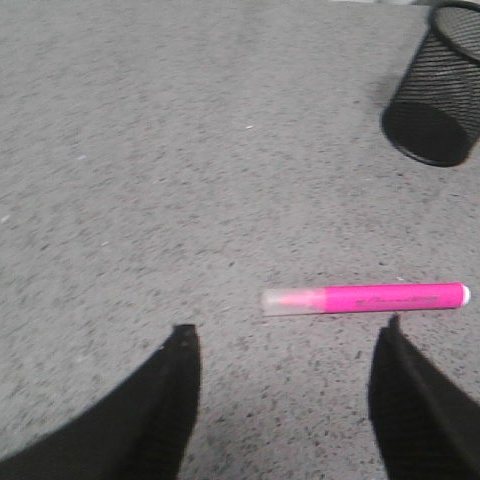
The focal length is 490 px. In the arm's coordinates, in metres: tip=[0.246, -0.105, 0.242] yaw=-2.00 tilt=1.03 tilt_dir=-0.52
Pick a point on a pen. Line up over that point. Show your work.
Pen: at (402, 295)
Where the gripper would land: (229, 478)
Error right in the picture ≈ 0.093 m
Error up in the picture ≈ 0.101 m
Picture right, in the arm's axes = (cos(yaw), sin(yaw)) = (cos(-2.00), sin(-2.00)) = (-0.416, -0.909)
Picture up, in the arm's axes = (-sin(yaw), cos(yaw)) = (0.909, -0.416)
Move = error right * picture right + error up * picture up = 0.093 * (-0.416, -0.909) + 0.101 * (0.909, -0.416) = (0.053, -0.127) m
New position = tip + move = (0.246, -0.105) + (0.053, -0.127) = (0.299, -0.232) m
Length of the move = sqrt(0.053^2 + (-0.127)^2) = 0.138 m
Lined up already (within 0.02 m)? 0.138 >= 0.02, so no
